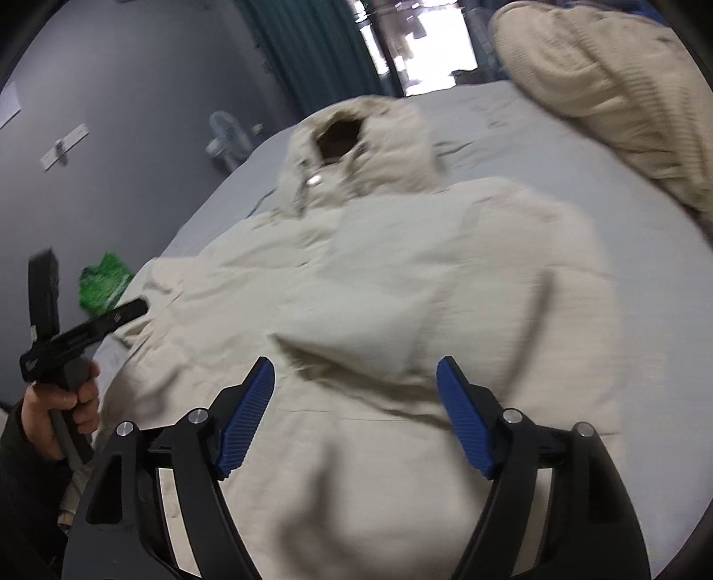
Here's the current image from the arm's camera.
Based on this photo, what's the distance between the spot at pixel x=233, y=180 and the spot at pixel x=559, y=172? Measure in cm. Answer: 85.3
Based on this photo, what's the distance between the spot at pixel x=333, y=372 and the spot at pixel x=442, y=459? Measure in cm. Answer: 10.6
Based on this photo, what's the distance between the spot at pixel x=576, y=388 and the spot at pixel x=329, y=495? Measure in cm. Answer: 17.6
